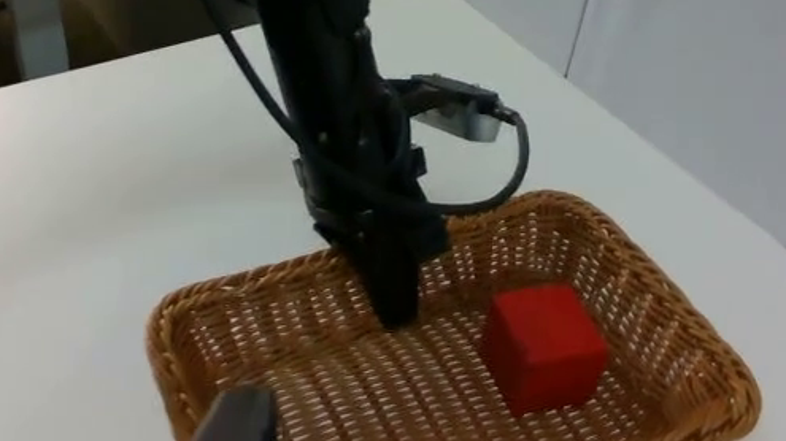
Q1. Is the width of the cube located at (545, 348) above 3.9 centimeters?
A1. yep

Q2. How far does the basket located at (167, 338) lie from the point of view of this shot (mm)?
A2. Its depth is about 561 millimeters.

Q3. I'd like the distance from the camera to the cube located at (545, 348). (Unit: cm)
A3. 57.9 centimeters or so.

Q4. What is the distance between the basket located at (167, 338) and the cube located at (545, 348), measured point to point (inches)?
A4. That's roughly 8.8 inches.

